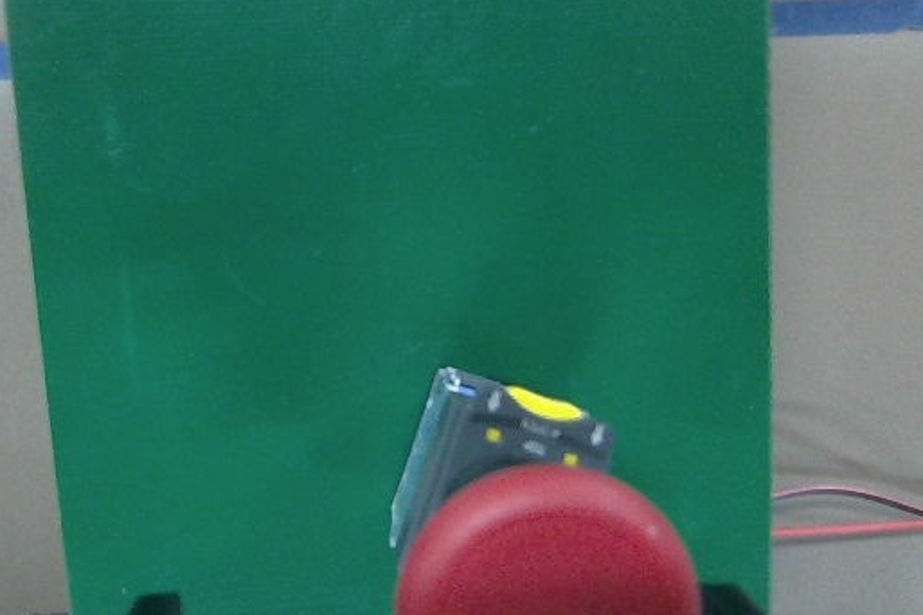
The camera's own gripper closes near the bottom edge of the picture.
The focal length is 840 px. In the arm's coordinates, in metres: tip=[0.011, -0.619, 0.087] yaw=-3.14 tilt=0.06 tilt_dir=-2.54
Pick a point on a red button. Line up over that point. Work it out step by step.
Red button: pixel (547, 605)
Going straight down, the gripper lands at: (432, 606)
Offset right in the image: about 0.015 m
Offset up in the image: about 0.012 m
Image right, in the arm's axes = (cos(yaw), sin(yaw)) = (cos(-3.14), sin(-3.14)) = (-1.000, -0.002)
Image up, in the arm's axes = (-sin(yaw), cos(yaw)) = (0.002, -1.000)
Move = offset right * image right + offset up * image up = 0.015 * (-1.000, -0.002) + 0.012 * (0.002, -1.000) = (-0.015, -0.012) m
New position = tip + move = (0.011, -0.619) + (-0.015, -0.012) = (-0.004, -0.631) m
Distance to move = sqrt((-0.015)^2 + (-0.012)^2) = 0.019 m
Lined up already (within 0.02 m)? 0.019 < 0.02, so yes
